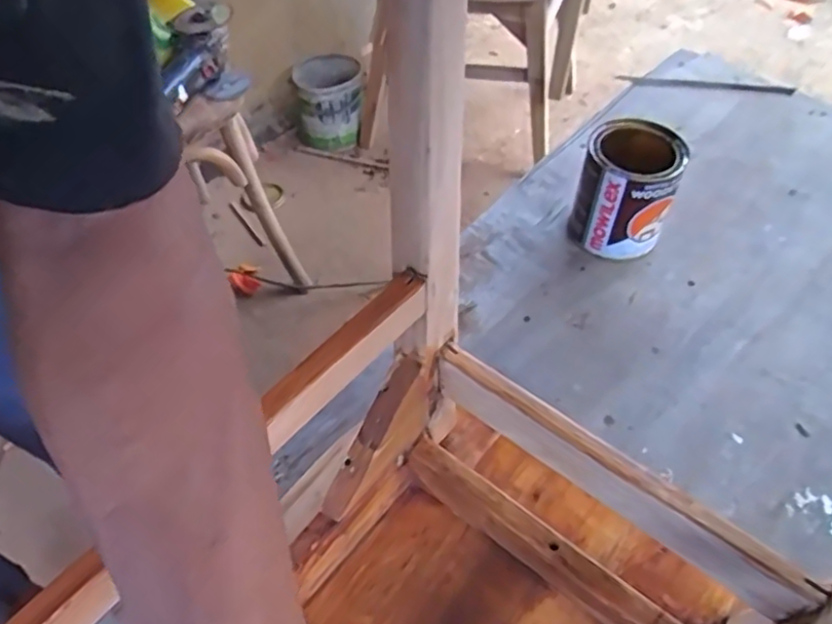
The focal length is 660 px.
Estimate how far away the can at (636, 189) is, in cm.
77.9
